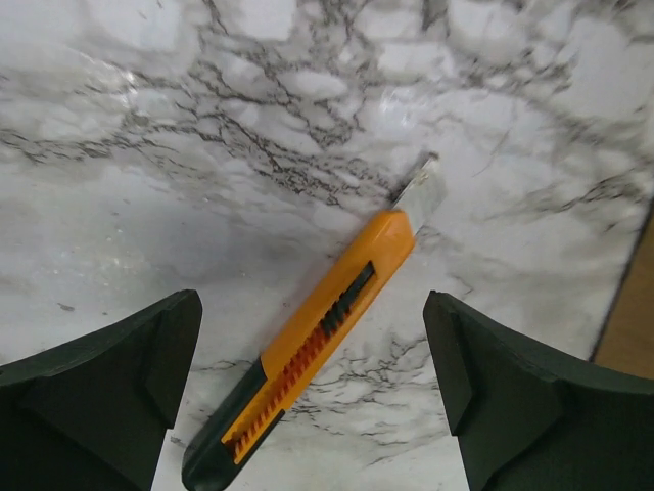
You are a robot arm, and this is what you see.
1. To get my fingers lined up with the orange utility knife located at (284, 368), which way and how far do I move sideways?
1.4 cm left
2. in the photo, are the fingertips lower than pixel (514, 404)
no
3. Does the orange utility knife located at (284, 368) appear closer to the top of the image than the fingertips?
no
